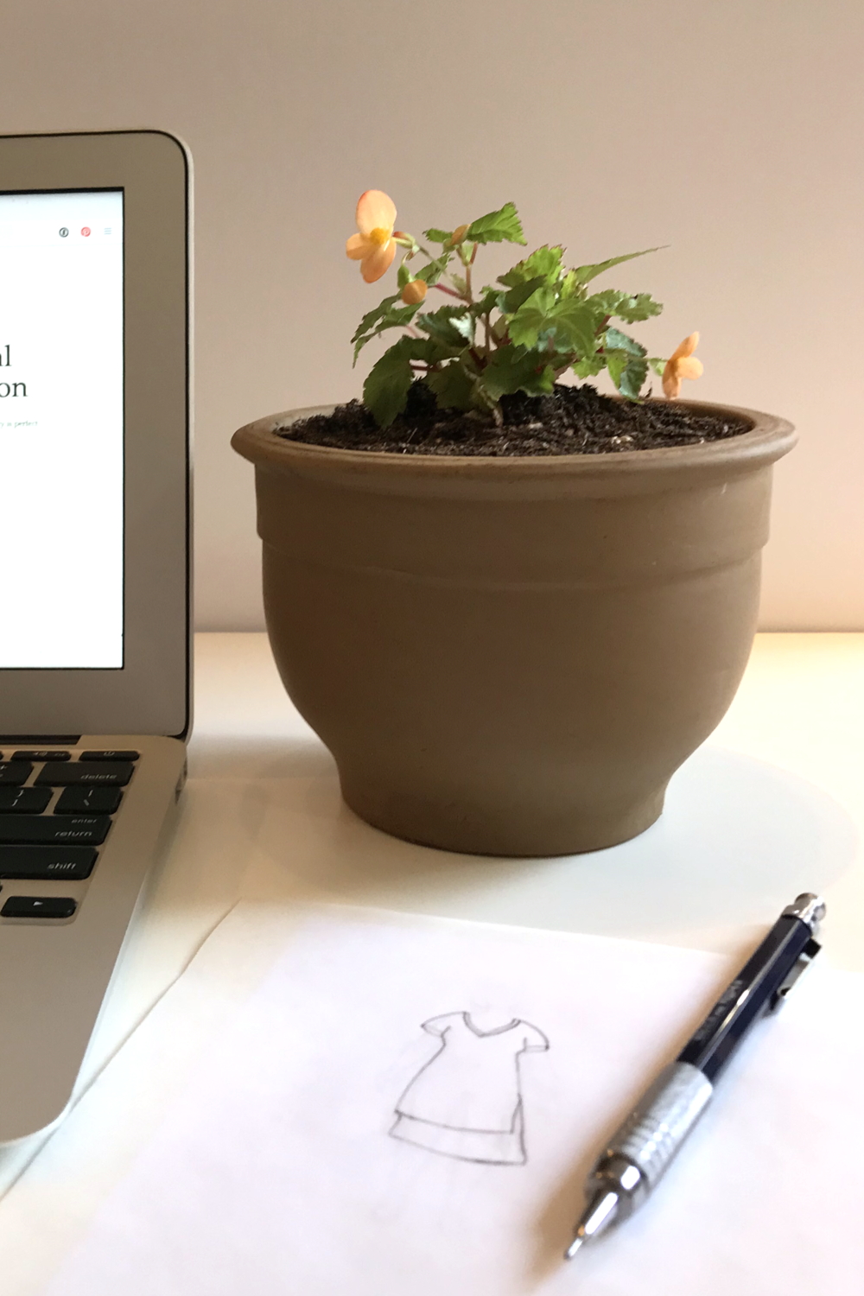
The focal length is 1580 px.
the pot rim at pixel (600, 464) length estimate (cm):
14.1
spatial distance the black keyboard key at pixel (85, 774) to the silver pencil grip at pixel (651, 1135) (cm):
20.7
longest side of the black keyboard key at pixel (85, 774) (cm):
2.8
